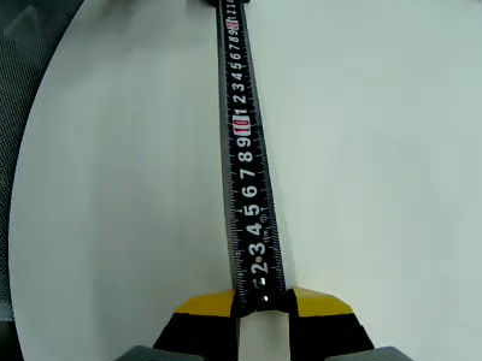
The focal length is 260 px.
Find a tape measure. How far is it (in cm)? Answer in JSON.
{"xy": [251, 217], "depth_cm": 12.5}
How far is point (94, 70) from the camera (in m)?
0.187
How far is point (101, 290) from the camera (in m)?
0.126
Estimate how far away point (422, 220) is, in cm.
13.5
